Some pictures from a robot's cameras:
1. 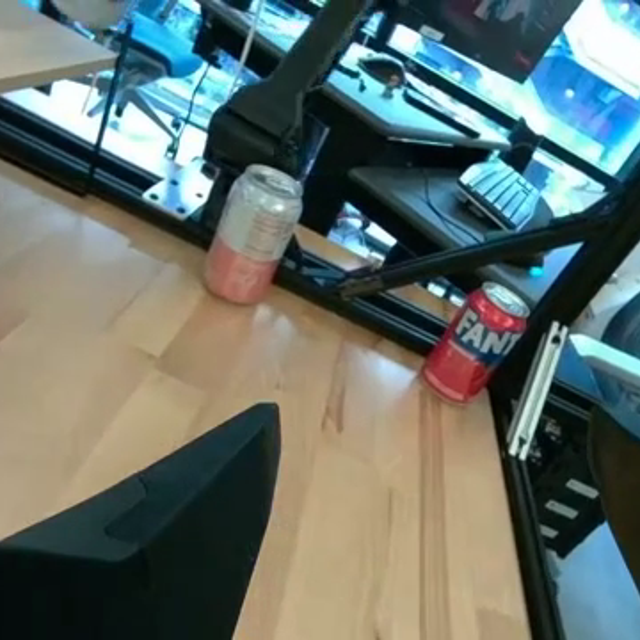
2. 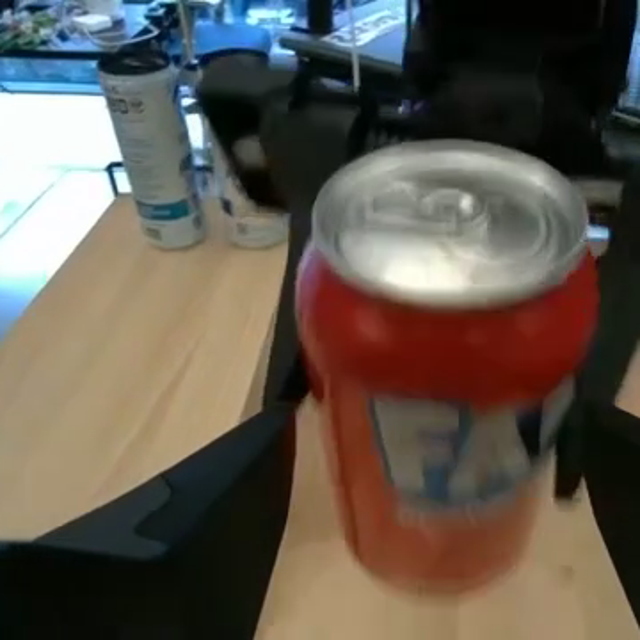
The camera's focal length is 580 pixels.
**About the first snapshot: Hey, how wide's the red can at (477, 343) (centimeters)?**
6.0

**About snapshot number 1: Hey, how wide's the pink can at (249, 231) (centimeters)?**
6.5

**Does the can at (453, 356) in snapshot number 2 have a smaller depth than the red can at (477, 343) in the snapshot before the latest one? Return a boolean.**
true

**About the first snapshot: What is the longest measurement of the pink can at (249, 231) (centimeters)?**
12.9

